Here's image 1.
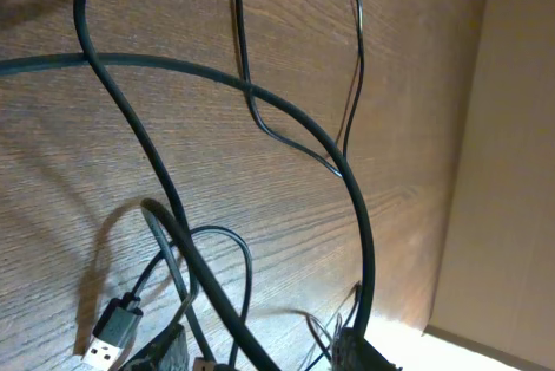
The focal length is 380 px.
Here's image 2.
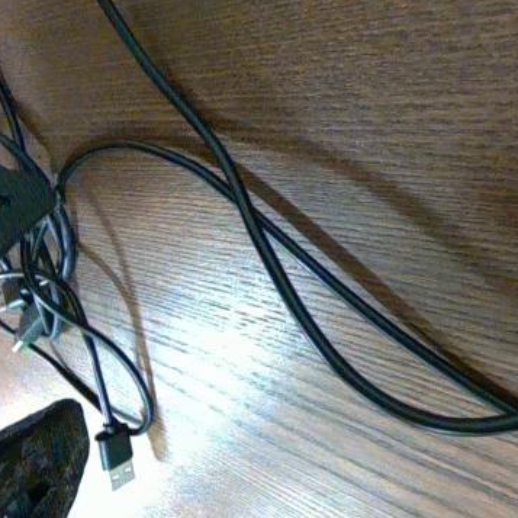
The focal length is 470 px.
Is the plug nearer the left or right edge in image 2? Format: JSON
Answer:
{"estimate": "left"}
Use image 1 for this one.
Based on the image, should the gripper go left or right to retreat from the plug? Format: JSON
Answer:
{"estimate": "right"}
